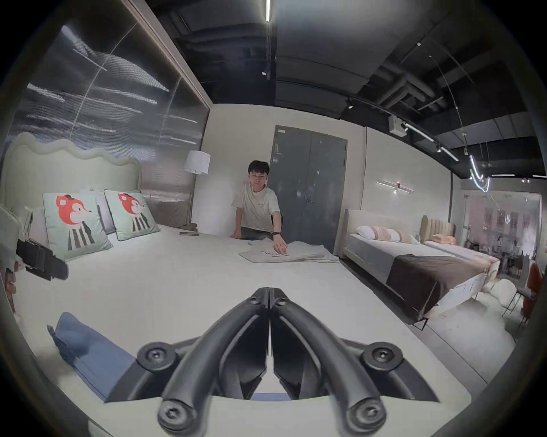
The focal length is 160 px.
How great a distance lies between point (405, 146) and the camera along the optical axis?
2751 mm

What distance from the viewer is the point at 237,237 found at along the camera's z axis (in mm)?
1577

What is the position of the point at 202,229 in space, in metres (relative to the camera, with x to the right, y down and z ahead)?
(-1.304, 0.185, 2.784)

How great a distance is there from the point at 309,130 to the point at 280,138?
59.3 centimetres

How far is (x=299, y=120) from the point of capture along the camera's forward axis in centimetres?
270.0

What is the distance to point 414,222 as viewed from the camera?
2919 millimetres

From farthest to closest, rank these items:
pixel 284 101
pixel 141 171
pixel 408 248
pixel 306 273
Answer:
pixel 284 101
pixel 408 248
pixel 141 171
pixel 306 273

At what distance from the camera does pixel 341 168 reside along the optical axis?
2.82 meters

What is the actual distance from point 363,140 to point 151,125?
3634mm

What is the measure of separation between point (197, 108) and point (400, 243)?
4.26m

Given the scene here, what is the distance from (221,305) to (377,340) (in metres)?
0.50

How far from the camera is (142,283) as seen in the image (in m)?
0.43

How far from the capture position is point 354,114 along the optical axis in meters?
2.71

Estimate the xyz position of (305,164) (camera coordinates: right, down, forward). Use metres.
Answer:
(0.575, -0.991, 2.800)

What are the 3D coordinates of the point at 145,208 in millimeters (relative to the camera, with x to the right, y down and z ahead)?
(-1017, -88, 1028)

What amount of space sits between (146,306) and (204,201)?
2629 mm

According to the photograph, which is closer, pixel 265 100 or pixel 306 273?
pixel 306 273

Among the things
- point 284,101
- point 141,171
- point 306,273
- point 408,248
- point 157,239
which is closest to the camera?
point 306,273

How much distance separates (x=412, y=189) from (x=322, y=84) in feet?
9.99

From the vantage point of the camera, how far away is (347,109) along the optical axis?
2.69 metres

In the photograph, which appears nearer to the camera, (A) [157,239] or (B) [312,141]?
(A) [157,239]

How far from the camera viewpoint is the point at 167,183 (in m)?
1.93

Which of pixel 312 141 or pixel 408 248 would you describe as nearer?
pixel 408 248
